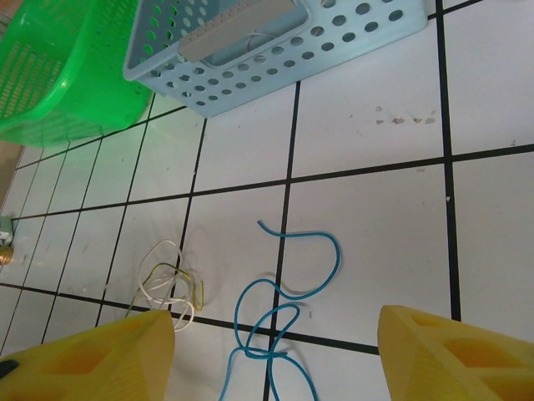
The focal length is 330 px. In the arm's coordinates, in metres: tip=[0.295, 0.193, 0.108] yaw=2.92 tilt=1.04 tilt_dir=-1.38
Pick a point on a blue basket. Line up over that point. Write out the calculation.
Blue basket: at (323, 33)
Spot straight below the gripper: (383, 339)
Offset right in the picture: about 0.006 m (as if seen from straight overhead; perspective puts the point's pixel left of the landing spot)
Offset up in the picture: about 0.176 m
Picture right, in the arm's axes = (cos(yaw), sin(yaw)) = (cos(2.92), sin(2.92)) = (-0.976, 0.220)
Picture up, in the arm's axes = (-sin(yaw), cos(yaw)) = (-0.220, -0.976)
Move = offset right * picture right + offset up * picture up = 0.006 * (-0.976, 0.220) + 0.176 * (-0.220, -0.976) = (-0.045, -0.170) m
Target = tip + move = (0.295, 0.193) + (-0.045, -0.170) = (0.250, 0.023) m
Distance to move = sqrt((-0.045)^2 + (-0.170)^2) = 0.176 m
Lined up already (within 0.02 m)? 0.176 >= 0.02, so no
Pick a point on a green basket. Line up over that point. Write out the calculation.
Green basket: at (65, 92)
Spot straight below the gripper: (383, 339)
Offset right in the picture: about -0.219 m
Offset up in the picture: about 0.211 m
Picture right, in the arm's axes = (cos(yaw), sin(yaw)) = (cos(2.92), sin(2.92)) = (-0.976, 0.220)
Picture up, in the arm's axes = (-sin(yaw), cos(yaw)) = (-0.220, -0.976)
Move = offset right * picture right + offset up * picture up = -0.219 * (-0.976, 0.220) + 0.211 * (-0.220, -0.976) = (0.167, -0.254) m
Target = tip + move = (0.295, 0.193) + (0.167, -0.254) = (0.462, -0.061) m
Distance to move = sqrt(0.167^2 + (-0.254)^2) = 0.304 m
Lined up already (within 0.02 m)? 0.304 >= 0.02, so no
